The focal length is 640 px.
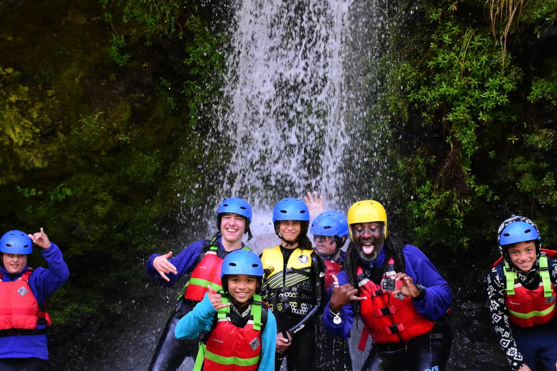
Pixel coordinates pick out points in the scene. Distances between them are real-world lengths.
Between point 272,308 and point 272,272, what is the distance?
0.32 metres

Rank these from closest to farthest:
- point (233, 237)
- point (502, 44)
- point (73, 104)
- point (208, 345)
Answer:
point (208, 345) → point (233, 237) → point (502, 44) → point (73, 104)

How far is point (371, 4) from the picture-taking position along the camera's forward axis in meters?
8.40

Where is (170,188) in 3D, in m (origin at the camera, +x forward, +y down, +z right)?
(8.61, 0.04, -1.45)

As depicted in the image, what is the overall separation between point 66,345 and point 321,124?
14.3 ft

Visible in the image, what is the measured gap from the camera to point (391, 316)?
5.17 meters

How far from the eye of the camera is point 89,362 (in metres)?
8.10

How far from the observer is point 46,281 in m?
6.03

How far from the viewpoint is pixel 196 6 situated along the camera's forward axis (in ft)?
28.3

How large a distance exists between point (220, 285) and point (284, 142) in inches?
135

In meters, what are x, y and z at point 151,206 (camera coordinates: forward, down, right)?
(8.48, 0.28, -1.68)

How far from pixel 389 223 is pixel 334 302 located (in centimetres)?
313

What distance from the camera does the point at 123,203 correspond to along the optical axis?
8.44m

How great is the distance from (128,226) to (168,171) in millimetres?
903

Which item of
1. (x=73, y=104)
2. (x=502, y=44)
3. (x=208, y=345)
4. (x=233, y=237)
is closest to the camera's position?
(x=208, y=345)

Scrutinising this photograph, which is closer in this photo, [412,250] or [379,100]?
[412,250]

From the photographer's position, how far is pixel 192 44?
28.2ft

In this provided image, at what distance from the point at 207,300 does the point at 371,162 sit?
408cm

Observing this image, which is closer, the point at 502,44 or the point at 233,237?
the point at 233,237

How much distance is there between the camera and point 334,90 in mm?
8441

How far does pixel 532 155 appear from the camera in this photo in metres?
6.84

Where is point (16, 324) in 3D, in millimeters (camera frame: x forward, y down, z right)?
(5872, 1283, -2404)
